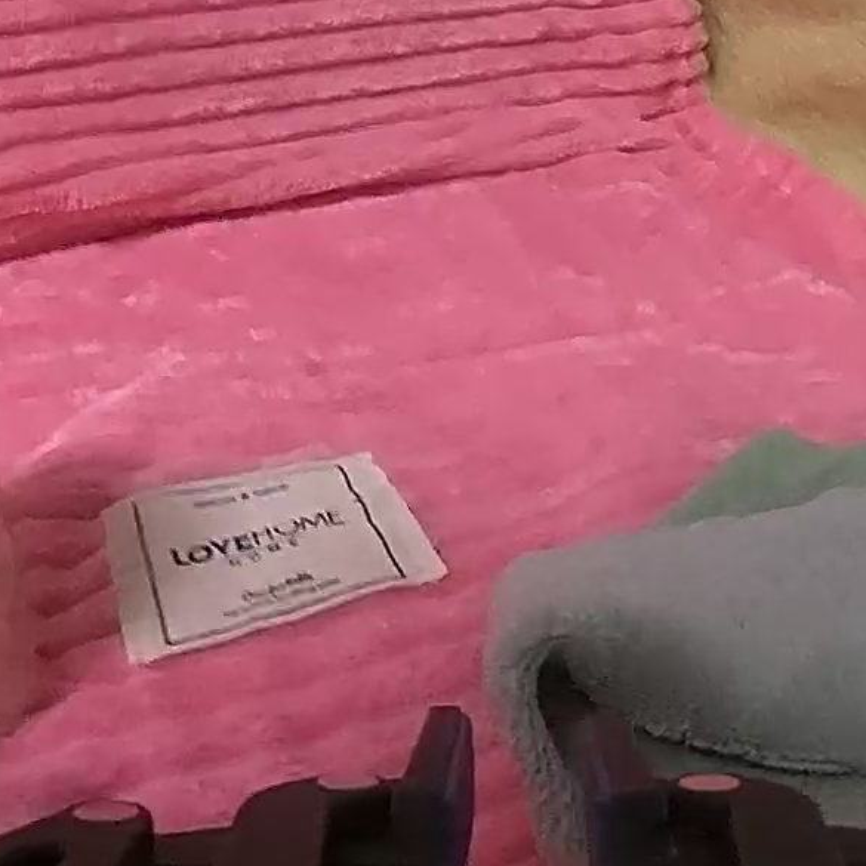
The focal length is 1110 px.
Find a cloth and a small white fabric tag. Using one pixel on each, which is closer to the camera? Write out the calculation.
Cloth: at (785, 656), depth ≈ 20.3 cm
Small white fabric tag: at (271, 576), depth ≈ 28.5 cm
Compare the depths: 20.3 < 28.5
Closer: cloth
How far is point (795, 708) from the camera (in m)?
0.20
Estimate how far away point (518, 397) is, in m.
0.36
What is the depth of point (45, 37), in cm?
44.0
